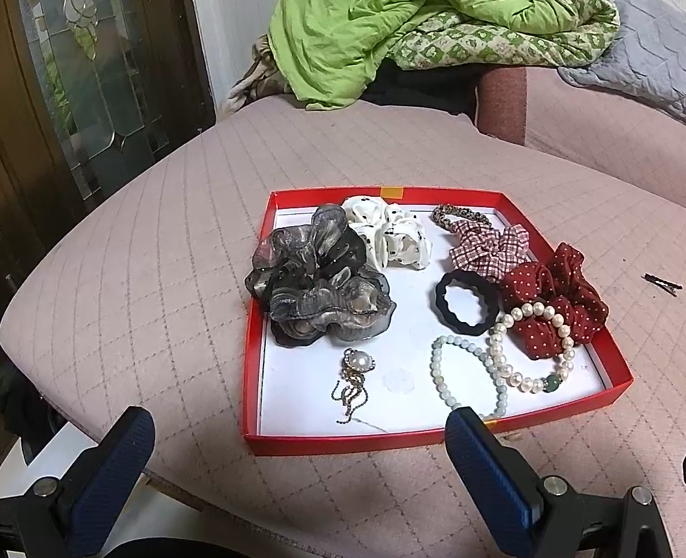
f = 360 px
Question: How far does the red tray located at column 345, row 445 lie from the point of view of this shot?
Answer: 173 mm

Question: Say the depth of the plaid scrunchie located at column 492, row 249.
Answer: 283 mm

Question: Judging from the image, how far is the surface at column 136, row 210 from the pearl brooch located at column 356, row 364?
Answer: 383 mm

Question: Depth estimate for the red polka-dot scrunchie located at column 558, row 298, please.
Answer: 234 mm

